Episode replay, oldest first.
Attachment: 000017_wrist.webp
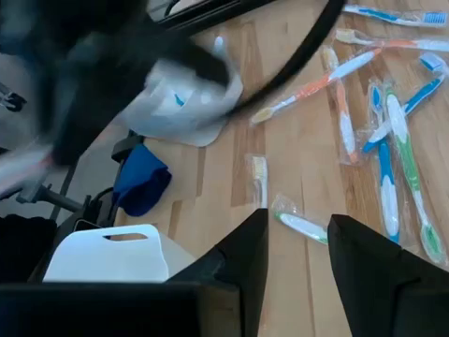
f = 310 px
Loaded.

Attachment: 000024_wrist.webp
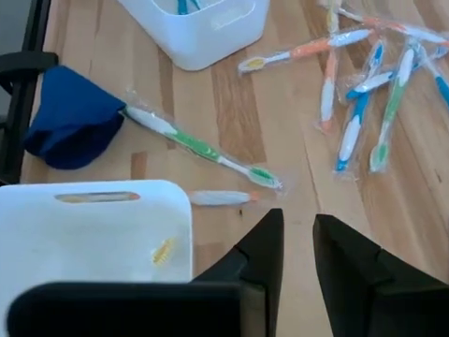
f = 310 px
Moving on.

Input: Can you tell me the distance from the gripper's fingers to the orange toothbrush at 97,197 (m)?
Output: 0.180
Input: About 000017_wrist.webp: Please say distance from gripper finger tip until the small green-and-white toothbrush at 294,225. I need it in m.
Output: 0.210
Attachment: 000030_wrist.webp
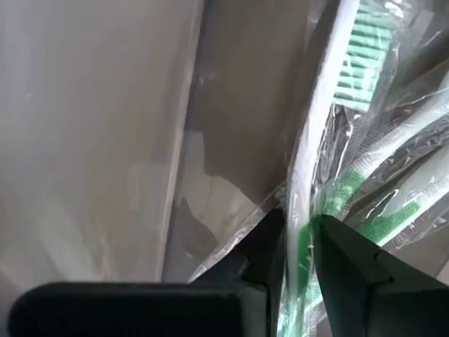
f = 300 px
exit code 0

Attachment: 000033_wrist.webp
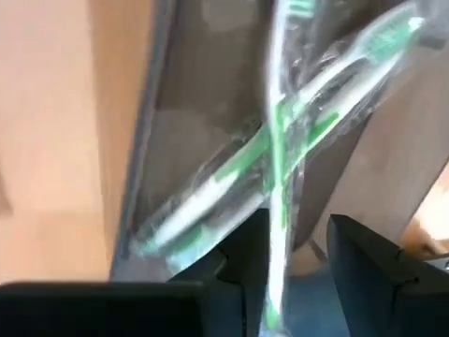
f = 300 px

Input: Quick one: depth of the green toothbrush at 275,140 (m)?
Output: 0.164
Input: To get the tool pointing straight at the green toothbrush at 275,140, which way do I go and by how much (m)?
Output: 0.008 left and 0.012 up
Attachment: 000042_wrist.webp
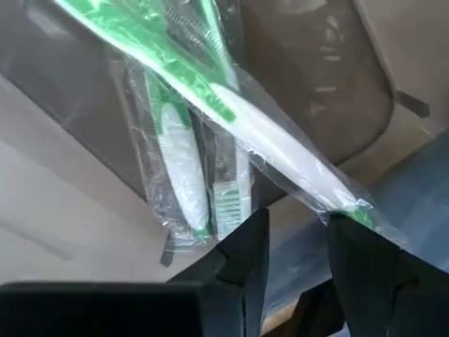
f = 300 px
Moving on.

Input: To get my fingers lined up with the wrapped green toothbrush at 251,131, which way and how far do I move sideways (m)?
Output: 0.017 left
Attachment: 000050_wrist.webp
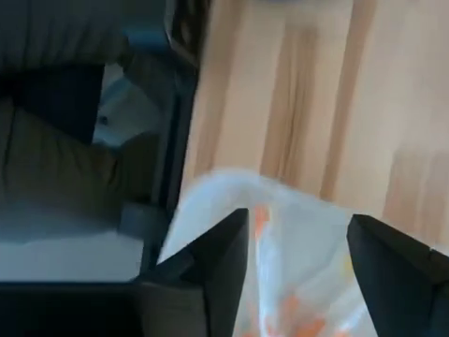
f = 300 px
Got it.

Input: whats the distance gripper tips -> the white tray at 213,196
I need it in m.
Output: 0.115
